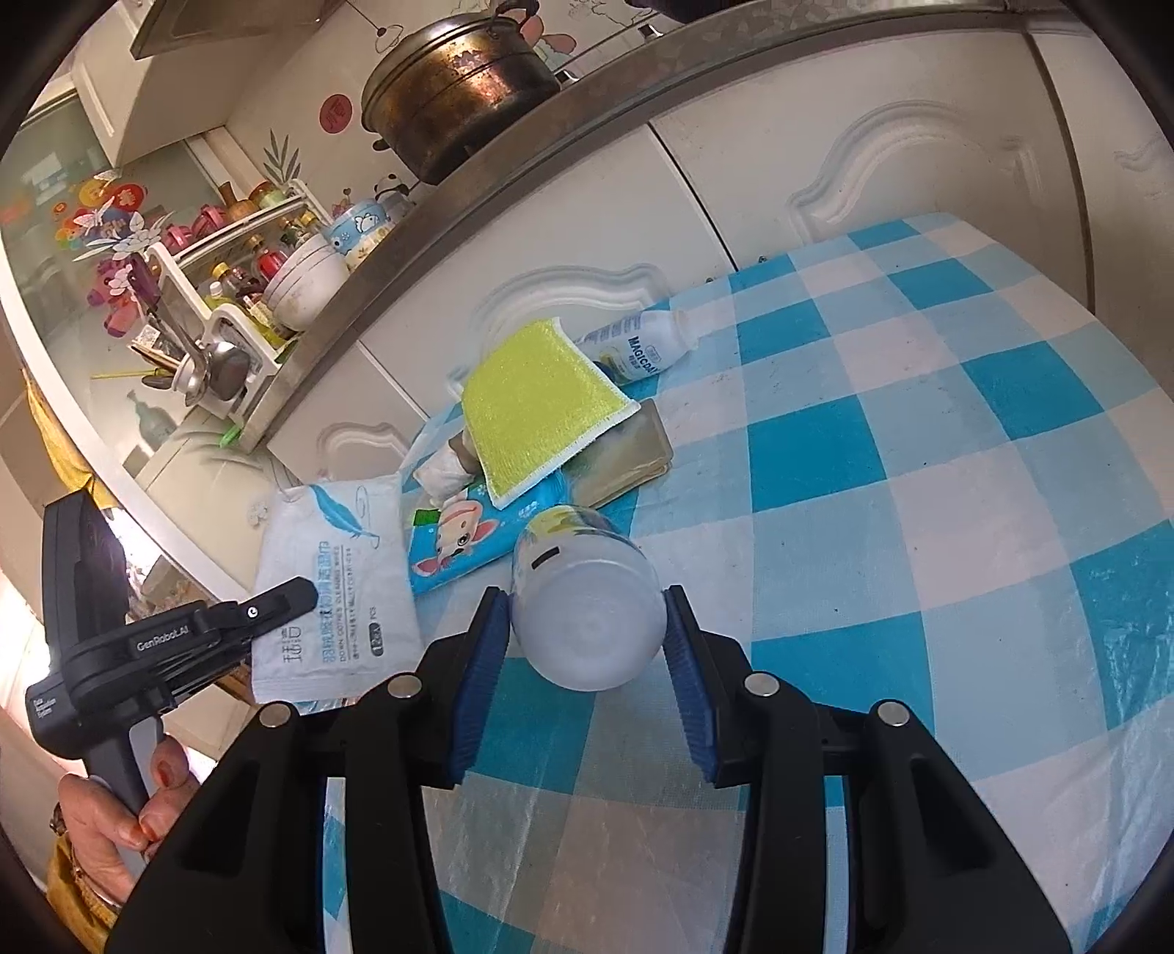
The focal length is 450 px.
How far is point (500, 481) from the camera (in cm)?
25.0
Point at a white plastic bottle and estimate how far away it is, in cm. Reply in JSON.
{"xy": [580, 588], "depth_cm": 10.2}
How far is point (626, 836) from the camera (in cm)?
10.6
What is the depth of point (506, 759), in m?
0.149
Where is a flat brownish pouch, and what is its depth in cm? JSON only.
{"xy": [635, 456], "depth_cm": 22.1}
